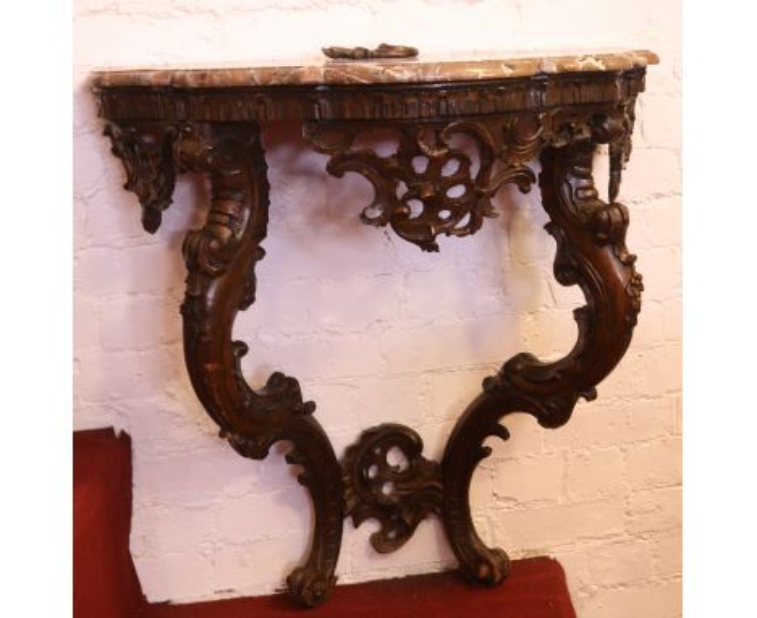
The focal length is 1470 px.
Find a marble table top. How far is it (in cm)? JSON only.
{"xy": [374, 70], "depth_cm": 222.3}
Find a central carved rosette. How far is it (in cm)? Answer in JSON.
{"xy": [434, 172], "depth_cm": 231.4}
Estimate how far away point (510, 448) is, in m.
2.983
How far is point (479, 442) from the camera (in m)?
2.889
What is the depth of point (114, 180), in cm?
271.4
